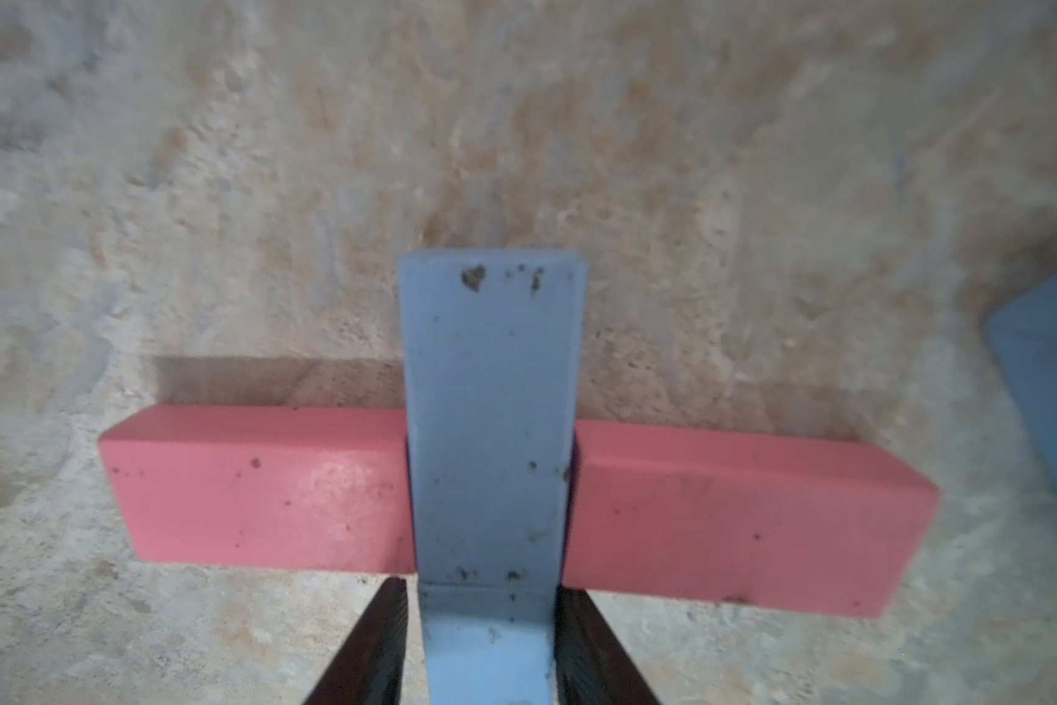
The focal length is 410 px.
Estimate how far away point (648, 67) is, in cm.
6.4
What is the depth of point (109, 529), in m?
0.106
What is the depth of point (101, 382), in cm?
9.1
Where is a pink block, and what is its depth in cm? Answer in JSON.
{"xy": [770, 522], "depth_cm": 7.4}
